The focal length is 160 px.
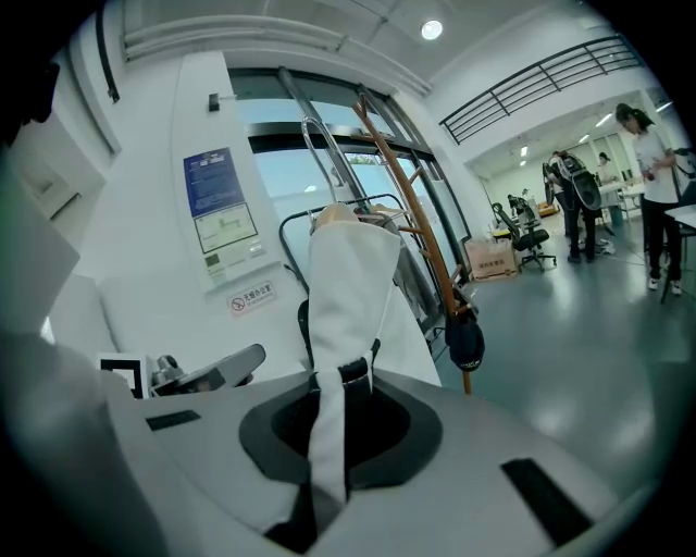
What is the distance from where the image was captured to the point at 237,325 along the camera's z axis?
2.354 feet

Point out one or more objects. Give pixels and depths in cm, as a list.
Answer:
- dark cap (464, 344): 48.0 cm

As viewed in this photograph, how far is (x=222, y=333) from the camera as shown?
2.216ft

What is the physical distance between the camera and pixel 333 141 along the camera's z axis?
1.435 meters

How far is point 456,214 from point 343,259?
380.4cm

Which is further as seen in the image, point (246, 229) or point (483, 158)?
point (483, 158)

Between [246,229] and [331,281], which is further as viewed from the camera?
[246,229]

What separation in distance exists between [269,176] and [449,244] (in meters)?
2.769

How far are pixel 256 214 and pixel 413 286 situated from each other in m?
1.057

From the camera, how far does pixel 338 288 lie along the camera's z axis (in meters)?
0.099

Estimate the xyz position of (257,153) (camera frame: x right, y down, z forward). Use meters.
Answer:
(-0.845, -1.177, 1.169)

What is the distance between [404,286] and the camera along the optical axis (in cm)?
110.7

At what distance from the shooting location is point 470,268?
2.569 metres

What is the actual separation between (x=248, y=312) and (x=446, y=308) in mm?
908

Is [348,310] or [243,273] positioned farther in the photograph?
[243,273]

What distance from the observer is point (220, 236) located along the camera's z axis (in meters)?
0.682

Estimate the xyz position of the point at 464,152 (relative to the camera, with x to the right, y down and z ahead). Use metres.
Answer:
(2.729, -3.039, 2.791)

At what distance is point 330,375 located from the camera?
3.26 inches
